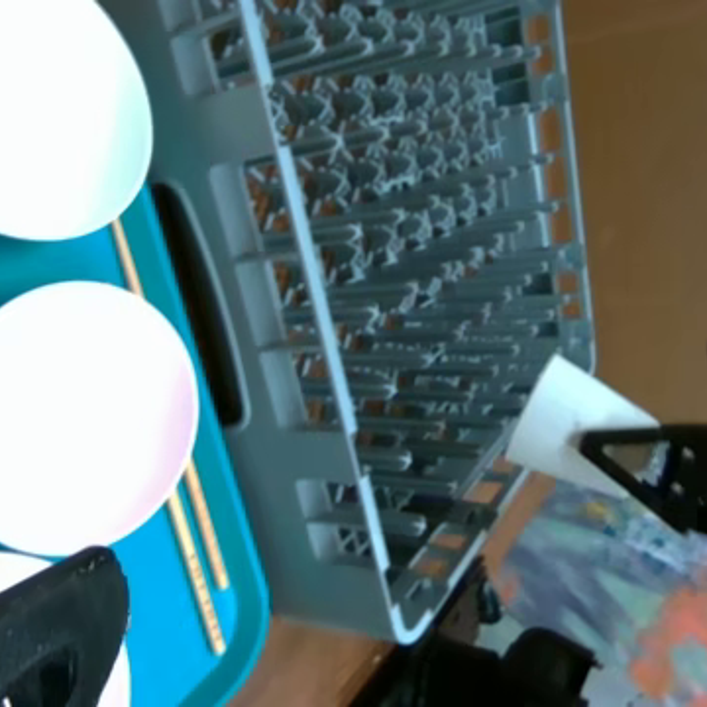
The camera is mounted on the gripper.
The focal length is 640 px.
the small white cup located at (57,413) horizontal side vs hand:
left
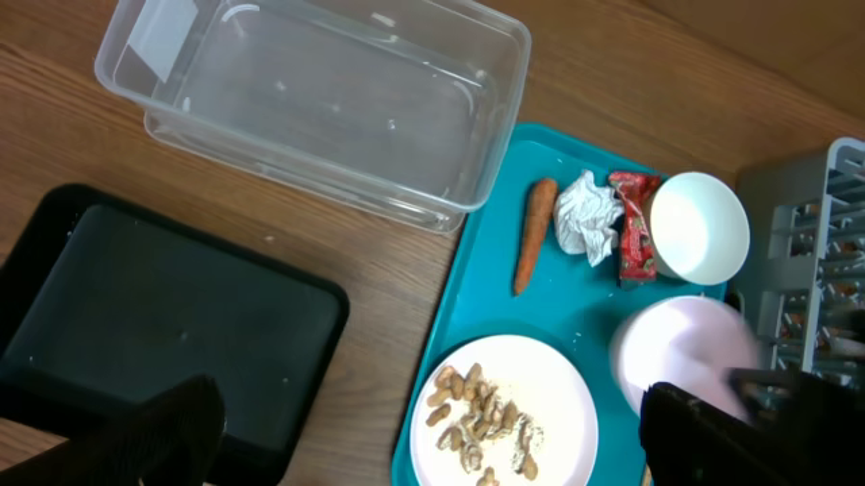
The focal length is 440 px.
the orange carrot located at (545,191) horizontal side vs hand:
right
